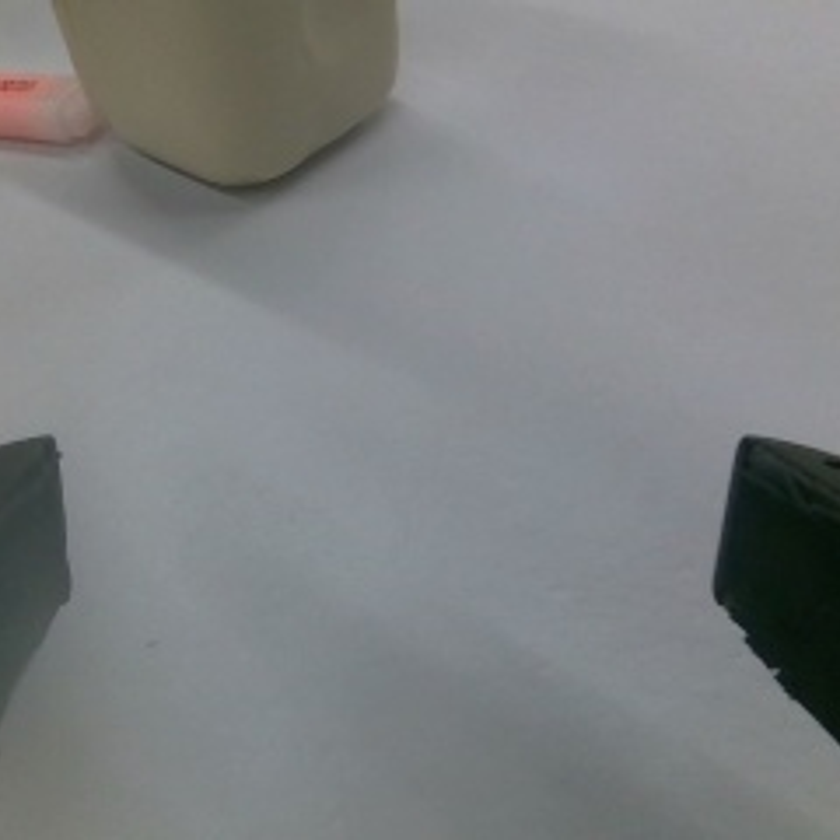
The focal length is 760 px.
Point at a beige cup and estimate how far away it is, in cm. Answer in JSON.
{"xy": [232, 82], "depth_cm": 19.2}
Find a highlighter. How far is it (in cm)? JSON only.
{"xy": [15, 106], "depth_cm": 24.1}
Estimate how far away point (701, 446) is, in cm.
15.9
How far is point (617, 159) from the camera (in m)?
0.22
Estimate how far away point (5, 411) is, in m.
0.18
